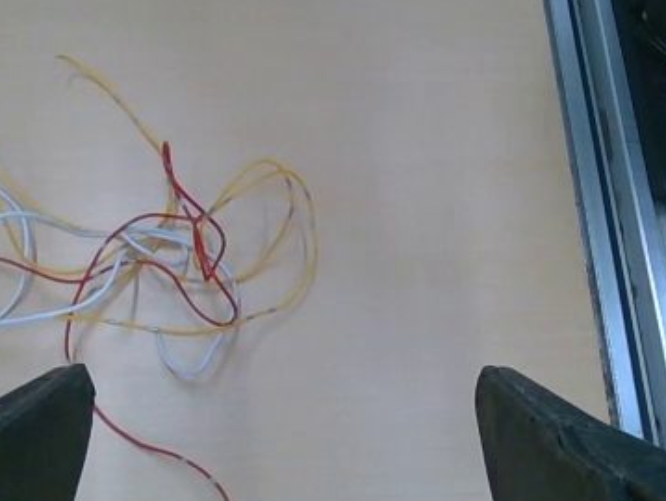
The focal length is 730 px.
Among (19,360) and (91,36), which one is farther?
(91,36)

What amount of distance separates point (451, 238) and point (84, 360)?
0.553 ft

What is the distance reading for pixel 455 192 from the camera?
1.123 feet

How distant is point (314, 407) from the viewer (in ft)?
0.971

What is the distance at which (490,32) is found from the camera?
38.0cm

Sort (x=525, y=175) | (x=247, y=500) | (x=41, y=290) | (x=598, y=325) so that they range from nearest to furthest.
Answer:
(x=247, y=500)
(x=41, y=290)
(x=598, y=325)
(x=525, y=175)

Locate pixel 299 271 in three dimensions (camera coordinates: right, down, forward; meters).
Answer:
(-0.015, 0.010, 0.317)

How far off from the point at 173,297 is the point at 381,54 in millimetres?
159

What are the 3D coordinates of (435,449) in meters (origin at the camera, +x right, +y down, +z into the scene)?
(0.042, 0.082, 0.296)

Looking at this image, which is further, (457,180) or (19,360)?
(457,180)

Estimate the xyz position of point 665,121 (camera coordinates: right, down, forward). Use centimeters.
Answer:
(16.2, -6.2, 36.2)

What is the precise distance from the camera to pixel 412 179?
1.121 ft

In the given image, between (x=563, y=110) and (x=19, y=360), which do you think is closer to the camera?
(x=19, y=360)

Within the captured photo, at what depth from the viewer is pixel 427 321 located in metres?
0.316

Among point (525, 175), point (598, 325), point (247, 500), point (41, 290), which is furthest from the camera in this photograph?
point (525, 175)

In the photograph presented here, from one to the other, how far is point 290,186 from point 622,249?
161mm

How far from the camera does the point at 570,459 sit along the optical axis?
9.7 cm

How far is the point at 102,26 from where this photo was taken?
35.0 centimetres

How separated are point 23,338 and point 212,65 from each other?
153mm

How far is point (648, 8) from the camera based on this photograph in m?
0.372

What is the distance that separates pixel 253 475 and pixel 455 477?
0.271ft

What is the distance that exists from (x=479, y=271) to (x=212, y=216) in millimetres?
122

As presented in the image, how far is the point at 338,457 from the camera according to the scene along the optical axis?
0.290 meters
